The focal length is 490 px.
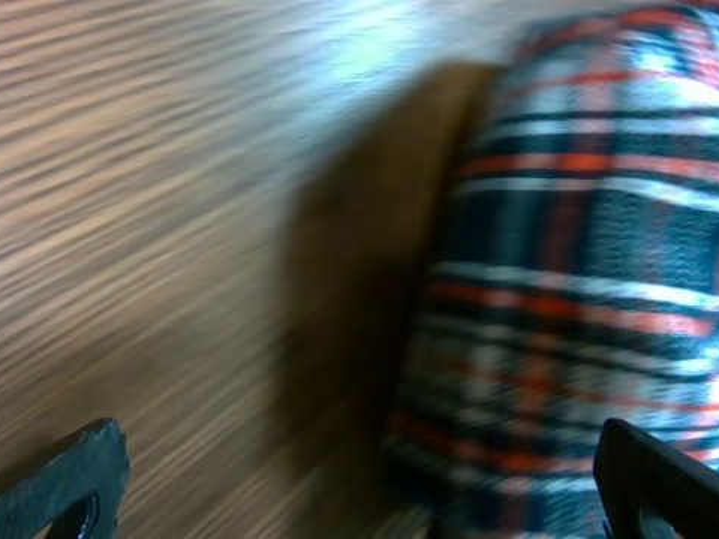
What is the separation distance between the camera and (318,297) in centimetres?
13.3

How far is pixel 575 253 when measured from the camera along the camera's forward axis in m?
0.110

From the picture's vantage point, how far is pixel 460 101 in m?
0.158

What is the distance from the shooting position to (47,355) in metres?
0.098

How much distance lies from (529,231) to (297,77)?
0.229 feet

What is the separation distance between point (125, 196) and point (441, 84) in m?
0.100

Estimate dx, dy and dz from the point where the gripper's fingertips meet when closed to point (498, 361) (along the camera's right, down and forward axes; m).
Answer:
(0.033, -0.012, 0.021)

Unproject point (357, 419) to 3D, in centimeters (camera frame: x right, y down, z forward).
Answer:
(-0.1, 4.5, 14.4)

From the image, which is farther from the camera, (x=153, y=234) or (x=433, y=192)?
(x=433, y=192)

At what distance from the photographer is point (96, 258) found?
101mm

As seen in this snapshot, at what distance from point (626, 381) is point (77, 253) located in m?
0.120

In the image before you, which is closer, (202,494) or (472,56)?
(202,494)

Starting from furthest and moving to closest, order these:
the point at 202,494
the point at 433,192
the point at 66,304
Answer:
the point at 433,192
the point at 202,494
the point at 66,304

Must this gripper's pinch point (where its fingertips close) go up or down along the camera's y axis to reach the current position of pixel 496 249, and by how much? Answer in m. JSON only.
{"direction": "up", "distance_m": 0.039}

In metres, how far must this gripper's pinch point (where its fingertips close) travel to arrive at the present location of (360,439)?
0.053

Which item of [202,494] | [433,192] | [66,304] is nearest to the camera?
[66,304]

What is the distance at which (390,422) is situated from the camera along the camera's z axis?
13.6 centimetres

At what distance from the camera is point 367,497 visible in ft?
0.490

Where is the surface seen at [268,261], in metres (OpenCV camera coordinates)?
(-0.023, -0.002, 0.124)

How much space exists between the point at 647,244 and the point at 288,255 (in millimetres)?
85

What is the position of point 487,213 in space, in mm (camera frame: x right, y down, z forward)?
(32, -14, 121)

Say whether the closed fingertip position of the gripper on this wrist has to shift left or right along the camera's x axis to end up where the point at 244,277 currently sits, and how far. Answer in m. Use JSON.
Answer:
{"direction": "left", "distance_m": 0.028}

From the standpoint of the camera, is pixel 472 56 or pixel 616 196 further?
pixel 472 56

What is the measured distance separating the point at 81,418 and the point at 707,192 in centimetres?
14.5

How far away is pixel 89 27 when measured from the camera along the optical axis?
0.318ft

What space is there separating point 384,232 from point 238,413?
64mm

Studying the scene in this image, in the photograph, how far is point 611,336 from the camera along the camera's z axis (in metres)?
0.106
